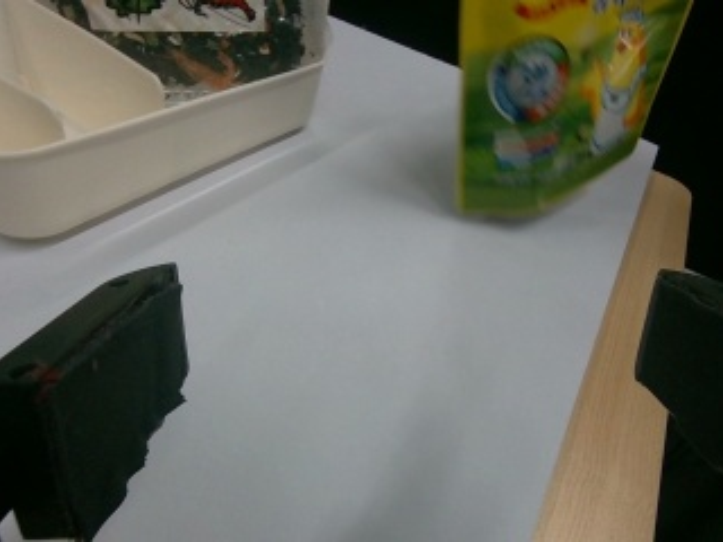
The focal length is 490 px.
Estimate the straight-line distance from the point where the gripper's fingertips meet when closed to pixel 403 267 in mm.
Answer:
148

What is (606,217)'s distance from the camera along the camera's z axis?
0.346m

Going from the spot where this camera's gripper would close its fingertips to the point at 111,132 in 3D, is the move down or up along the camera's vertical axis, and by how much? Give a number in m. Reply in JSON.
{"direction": "up", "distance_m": 0.066}

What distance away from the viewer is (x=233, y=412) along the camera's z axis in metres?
0.179

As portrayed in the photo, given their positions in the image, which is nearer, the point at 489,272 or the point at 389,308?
the point at 389,308

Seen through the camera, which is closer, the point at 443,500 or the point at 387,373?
the point at 443,500

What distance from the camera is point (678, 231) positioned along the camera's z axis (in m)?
0.382

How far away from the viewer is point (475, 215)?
31.2cm

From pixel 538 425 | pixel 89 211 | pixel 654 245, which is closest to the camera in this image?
pixel 538 425

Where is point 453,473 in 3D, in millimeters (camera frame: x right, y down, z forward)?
(34, 74, 179)

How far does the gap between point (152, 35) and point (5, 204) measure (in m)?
0.136

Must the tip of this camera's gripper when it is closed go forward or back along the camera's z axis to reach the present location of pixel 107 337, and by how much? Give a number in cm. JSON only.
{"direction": "back", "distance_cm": 4.4}

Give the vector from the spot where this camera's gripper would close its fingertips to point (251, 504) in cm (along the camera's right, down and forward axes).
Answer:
(-4.6, 6.9, 4.5)

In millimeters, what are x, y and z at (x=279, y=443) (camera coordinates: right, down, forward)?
(-29, 62, 174)

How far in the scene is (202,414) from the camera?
0.579 feet

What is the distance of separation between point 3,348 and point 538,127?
27.0 centimetres

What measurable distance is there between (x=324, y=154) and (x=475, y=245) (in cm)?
11.9

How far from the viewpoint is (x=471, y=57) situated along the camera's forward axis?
0.815 ft

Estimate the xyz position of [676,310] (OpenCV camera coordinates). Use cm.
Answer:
(4.8, 0.6, 7.4)

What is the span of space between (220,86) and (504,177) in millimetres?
181

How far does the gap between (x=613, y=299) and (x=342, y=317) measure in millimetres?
178

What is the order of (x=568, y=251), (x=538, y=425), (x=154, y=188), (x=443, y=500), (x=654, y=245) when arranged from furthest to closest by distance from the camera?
(x=654, y=245), (x=568, y=251), (x=154, y=188), (x=538, y=425), (x=443, y=500)

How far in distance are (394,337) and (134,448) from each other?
0.510ft

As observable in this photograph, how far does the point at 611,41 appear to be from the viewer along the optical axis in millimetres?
254

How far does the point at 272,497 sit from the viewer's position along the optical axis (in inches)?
6.29

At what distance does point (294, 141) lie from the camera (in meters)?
0.335

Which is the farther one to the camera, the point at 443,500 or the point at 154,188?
the point at 154,188
